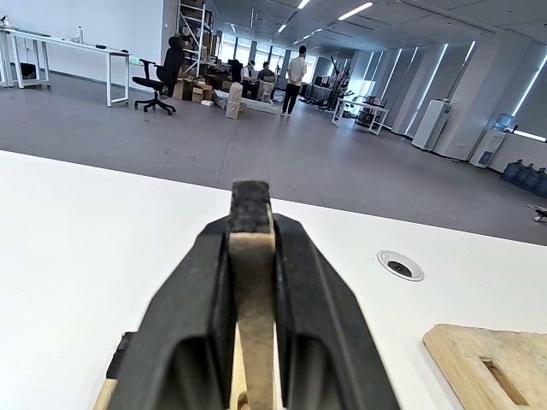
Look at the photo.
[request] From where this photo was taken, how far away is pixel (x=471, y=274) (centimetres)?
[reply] 38.8 centimetres
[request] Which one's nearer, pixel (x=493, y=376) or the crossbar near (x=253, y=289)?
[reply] the crossbar near (x=253, y=289)
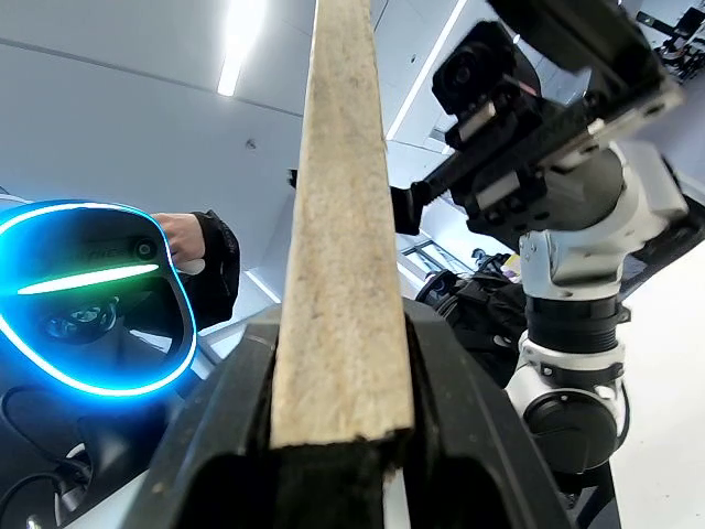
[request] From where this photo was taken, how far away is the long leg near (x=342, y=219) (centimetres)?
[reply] 7.4 centimetres
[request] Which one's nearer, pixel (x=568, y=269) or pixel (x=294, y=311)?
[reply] pixel (x=294, y=311)
